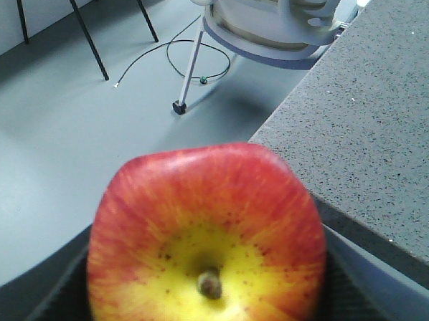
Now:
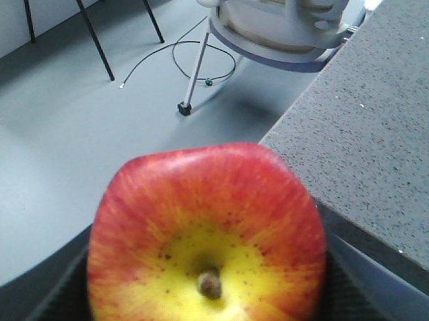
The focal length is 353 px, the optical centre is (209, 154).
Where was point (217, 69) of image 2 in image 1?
[211, 68]
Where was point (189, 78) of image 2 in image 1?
[183, 77]
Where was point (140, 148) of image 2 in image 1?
[135, 147]
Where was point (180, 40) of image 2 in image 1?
[174, 39]
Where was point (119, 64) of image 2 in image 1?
[113, 63]
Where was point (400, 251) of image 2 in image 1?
[391, 241]
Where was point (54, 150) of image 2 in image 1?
[50, 151]
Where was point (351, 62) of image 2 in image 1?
[342, 57]
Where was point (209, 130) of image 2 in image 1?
[204, 128]
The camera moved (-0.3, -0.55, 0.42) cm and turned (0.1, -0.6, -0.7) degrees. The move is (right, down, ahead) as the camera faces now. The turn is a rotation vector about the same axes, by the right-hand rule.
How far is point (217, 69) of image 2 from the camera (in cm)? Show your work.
In image 1: (211, 68)
Lens distortion: small
With the camera's turn undone = (211, 68) rotated by (-0.1, 0.6, 0.7) degrees = (216, 69)
Disparity in x = 216 − 217 = -1 px, too small to triangulate
Depth by eye ≈ 168.5 cm
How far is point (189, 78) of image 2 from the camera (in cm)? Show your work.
In image 1: (183, 77)
Lens distortion: small
With the camera's turn undone = (183, 77) rotated by (-0.1, 0.6, 0.7) degrees = (188, 77)
Disparity in x = 188 − 189 = -1 px, too small to triangulate
Depth by eye ≈ 164.4 cm
